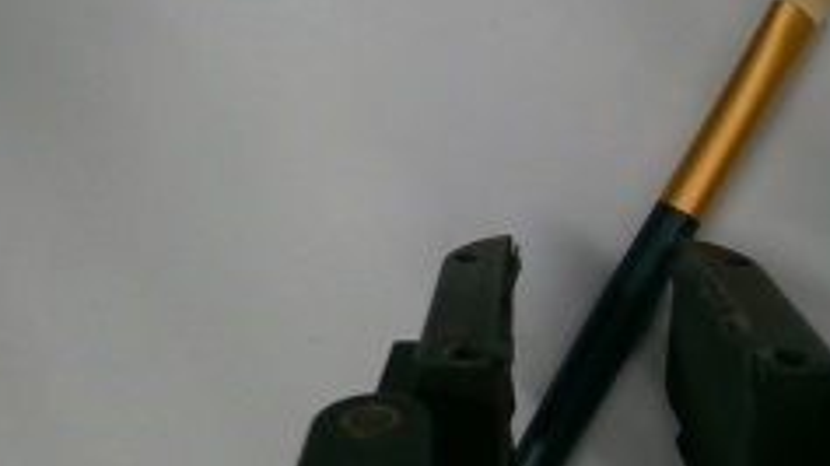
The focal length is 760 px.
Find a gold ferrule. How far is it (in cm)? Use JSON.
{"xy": [782, 36], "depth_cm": 12.0}
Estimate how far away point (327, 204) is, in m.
0.132
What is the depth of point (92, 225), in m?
0.139
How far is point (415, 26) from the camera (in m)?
0.135
